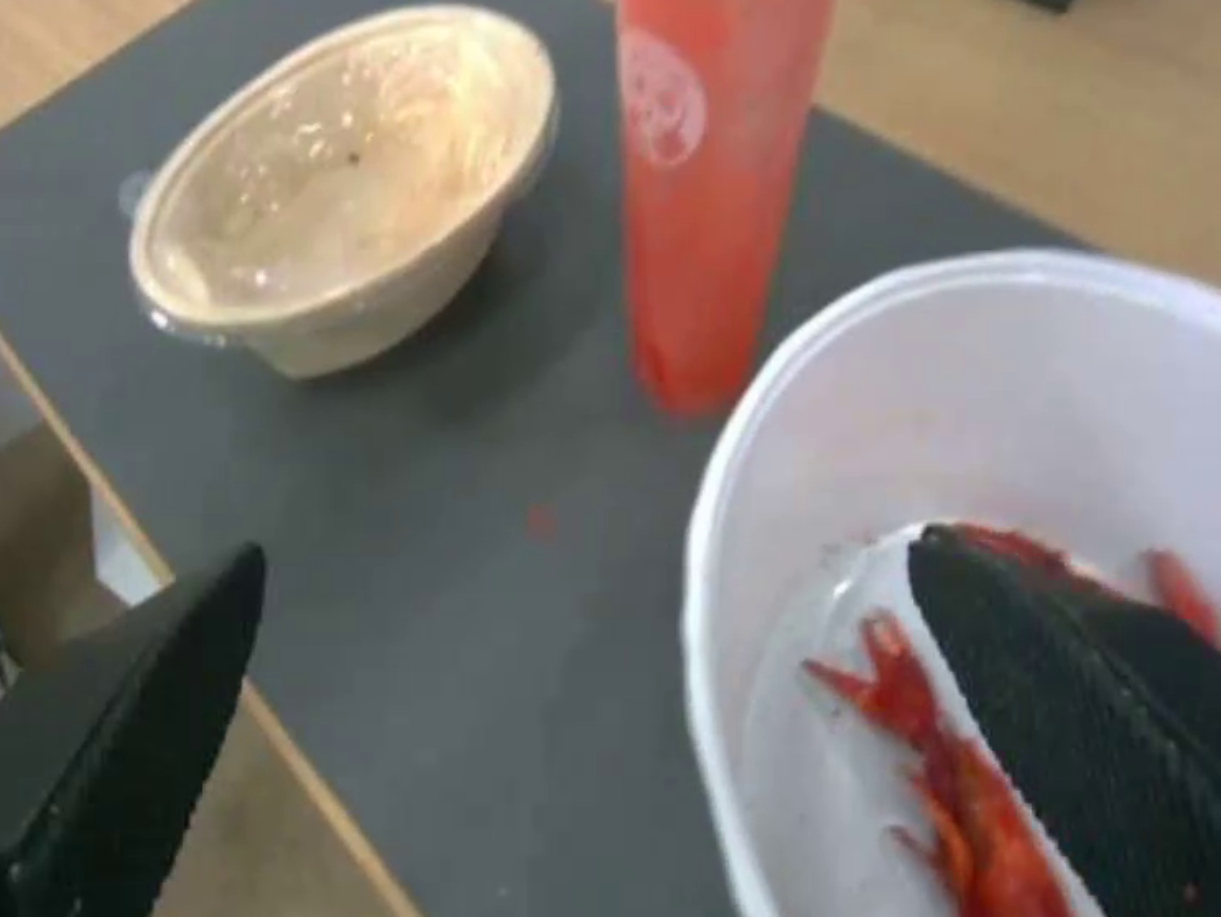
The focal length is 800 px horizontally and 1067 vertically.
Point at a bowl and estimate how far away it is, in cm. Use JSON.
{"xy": [329, 208], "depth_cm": 44.2}
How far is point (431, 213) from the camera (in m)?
0.430
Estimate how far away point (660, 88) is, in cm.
26.8
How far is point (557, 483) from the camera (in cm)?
36.1
